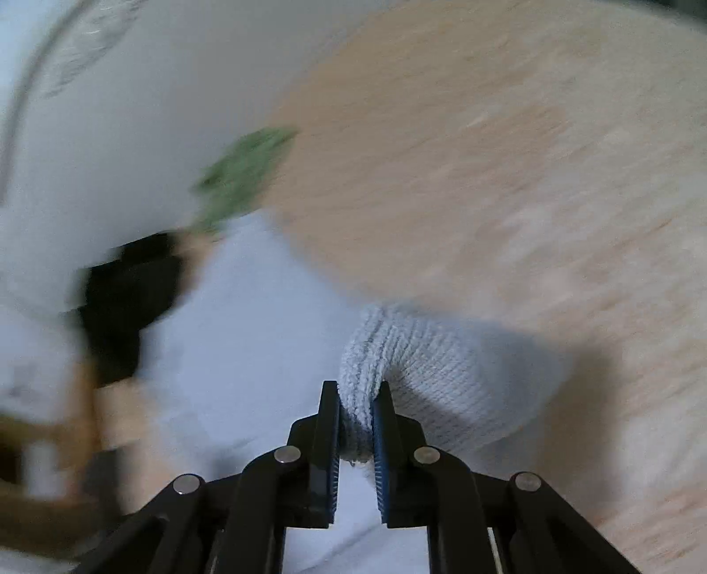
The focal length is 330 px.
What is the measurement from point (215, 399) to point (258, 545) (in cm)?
44.0

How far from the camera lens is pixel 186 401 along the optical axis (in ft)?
1.50

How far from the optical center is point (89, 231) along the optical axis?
0.60 meters

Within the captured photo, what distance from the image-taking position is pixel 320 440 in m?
0.07

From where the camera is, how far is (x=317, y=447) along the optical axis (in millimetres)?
69

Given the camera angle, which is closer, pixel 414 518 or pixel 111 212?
pixel 414 518

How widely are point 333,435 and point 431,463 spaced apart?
0.03 meters

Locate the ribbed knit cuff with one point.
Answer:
[376, 353]

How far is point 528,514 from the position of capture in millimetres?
45

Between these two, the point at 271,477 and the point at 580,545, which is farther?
the point at 271,477

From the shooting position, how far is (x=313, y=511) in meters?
0.05

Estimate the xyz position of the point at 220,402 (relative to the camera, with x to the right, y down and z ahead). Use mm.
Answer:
(-197, 135, 418)

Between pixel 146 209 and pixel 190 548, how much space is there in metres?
0.86

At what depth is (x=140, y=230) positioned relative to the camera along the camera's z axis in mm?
686

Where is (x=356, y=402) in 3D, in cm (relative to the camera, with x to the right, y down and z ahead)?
(-0.1, 2.9, 9.5)

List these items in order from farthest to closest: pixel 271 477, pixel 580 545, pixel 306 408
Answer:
pixel 306 408 → pixel 271 477 → pixel 580 545

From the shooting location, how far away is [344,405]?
0.309ft

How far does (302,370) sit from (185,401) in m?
0.24
